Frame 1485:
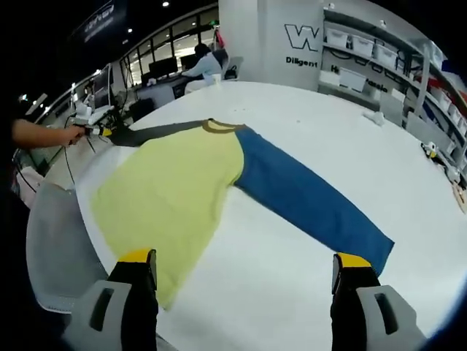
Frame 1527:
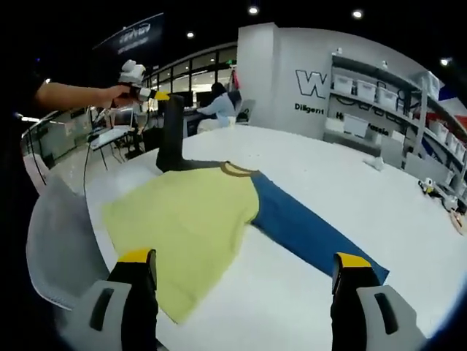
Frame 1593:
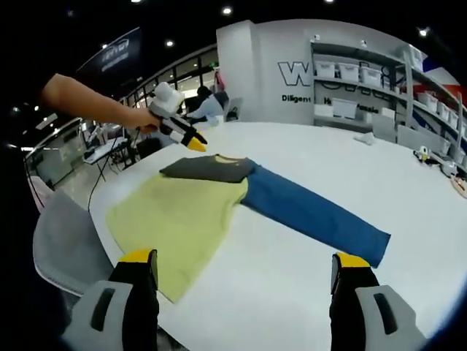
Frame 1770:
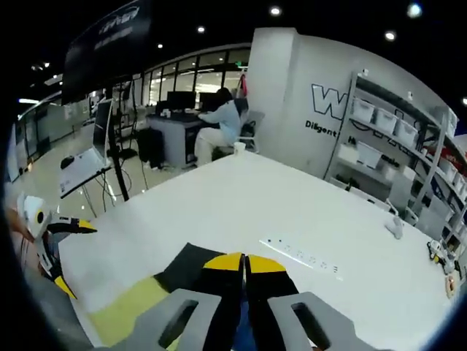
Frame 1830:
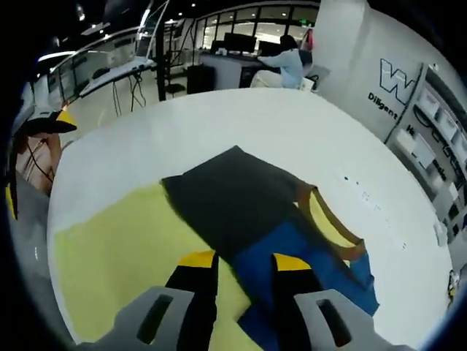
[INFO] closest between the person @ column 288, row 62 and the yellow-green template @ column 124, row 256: The yellow-green template.
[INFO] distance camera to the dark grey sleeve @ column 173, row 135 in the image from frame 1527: 0.44 metres.
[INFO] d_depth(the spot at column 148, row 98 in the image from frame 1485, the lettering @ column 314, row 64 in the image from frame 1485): 0.28 metres.
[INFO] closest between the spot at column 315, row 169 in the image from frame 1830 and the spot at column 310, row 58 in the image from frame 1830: The spot at column 315, row 169 in the image from frame 1830.
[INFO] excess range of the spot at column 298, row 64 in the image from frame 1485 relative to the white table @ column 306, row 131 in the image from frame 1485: 1.40 metres.
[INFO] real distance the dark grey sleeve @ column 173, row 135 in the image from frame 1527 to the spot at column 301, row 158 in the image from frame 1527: 0.52 metres.
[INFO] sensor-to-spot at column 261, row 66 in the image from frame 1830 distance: 1.56 metres.
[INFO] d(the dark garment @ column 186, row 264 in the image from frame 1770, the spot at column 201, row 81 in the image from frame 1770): 4.30 metres.
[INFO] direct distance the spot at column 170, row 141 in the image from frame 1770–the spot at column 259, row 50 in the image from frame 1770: 2.06 metres.
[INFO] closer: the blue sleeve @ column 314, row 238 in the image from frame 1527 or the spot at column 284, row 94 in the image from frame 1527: The blue sleeve @ column 314, row 238 in the image from frame 1527.
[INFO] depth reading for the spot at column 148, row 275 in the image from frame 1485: 0.07 metres.
